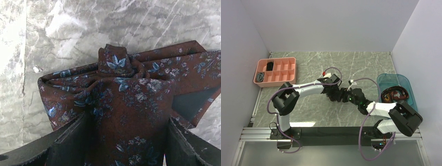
The picture puts the point at (33, 122) at a depth of 17 cm.
The picture puts the point at (188, 154) at a depth of 8 cm.
The picture puts the point at (108, 54) at a depth of 15 cm.
The picture puts the point at (177, 107) at a depth of 18 cm.
The picture puts the point at (95, 89) at a depth of 14 cm.
The picture puts the point at (2, 149) at a depth of 17 cm.
